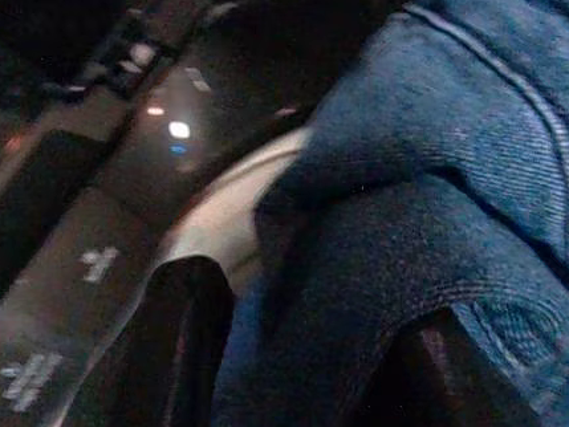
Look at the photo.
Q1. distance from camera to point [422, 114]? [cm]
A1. 9.9 cm

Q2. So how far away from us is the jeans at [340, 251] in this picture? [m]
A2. 0.091 m

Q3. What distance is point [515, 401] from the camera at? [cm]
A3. 6.7 cm

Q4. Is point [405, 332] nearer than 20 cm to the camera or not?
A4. Yes

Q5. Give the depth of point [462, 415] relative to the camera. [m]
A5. 0.063 m

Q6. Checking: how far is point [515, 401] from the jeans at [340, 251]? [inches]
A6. 1.3 in

